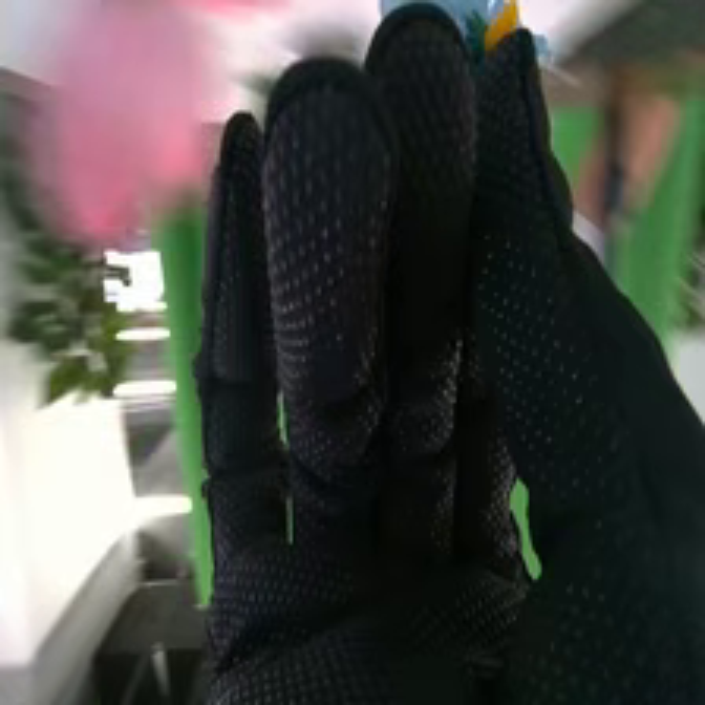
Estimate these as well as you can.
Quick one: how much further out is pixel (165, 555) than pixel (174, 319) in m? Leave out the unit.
1.25
